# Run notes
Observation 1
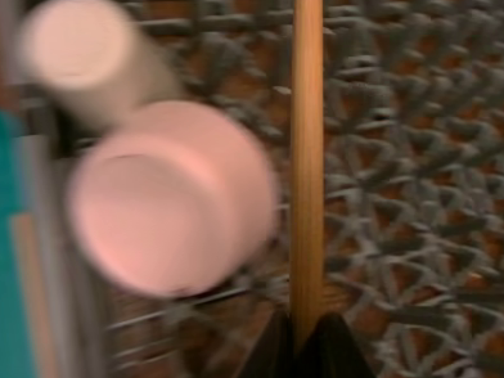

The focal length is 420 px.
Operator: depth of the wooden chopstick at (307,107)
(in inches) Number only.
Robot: 3.7
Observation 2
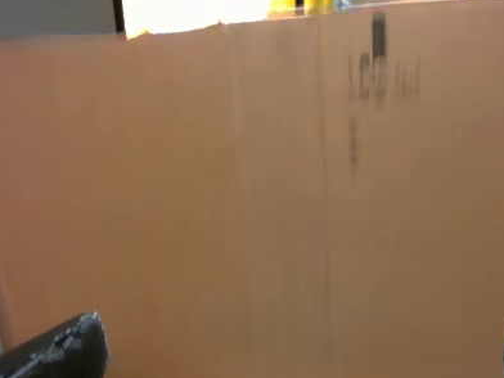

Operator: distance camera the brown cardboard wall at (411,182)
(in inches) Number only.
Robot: 24.8
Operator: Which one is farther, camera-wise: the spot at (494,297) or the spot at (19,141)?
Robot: spot at (19,141)
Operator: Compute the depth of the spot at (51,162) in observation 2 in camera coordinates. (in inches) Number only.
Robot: 36.0
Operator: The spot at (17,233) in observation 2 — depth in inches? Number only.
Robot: 40.0
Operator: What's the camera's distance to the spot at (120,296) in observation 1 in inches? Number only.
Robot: 12.0
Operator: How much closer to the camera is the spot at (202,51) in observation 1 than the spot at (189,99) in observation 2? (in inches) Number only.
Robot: 15.2
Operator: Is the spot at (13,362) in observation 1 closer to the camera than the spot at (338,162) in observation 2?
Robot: Yes
